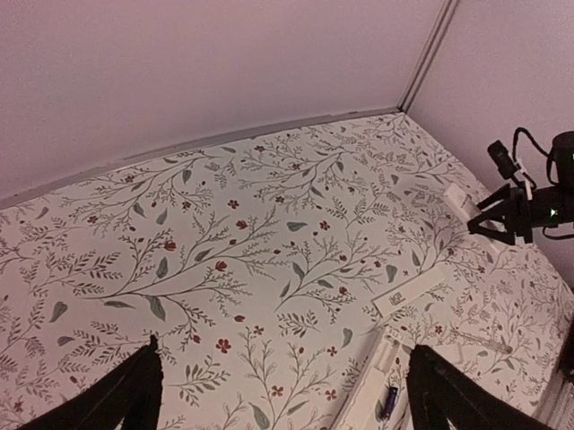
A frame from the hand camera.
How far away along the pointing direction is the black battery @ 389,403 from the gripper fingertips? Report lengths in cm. About 11.0 cm.
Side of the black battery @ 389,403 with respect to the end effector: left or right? Right.
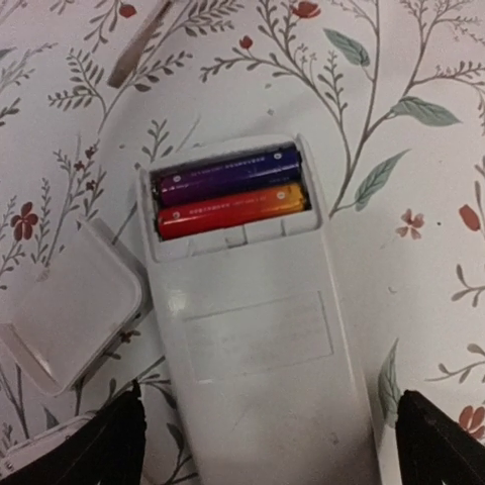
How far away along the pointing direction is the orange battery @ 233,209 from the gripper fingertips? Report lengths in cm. About 2.8 cm.
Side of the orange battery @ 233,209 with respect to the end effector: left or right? Left.
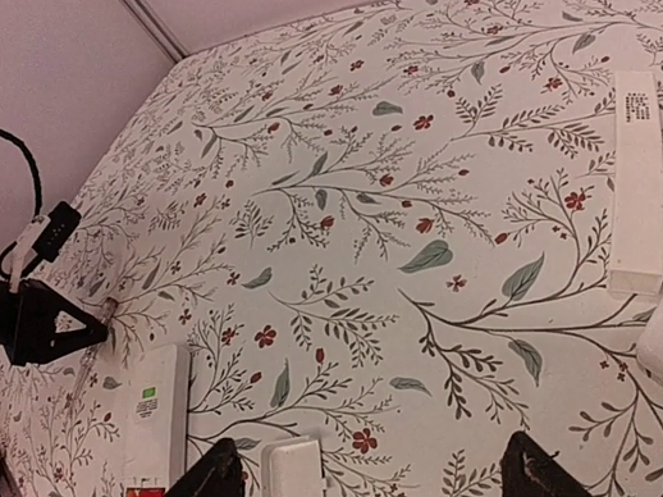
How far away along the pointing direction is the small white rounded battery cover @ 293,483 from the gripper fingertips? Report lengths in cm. About 7.3 cm.
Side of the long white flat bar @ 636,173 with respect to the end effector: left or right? Right.
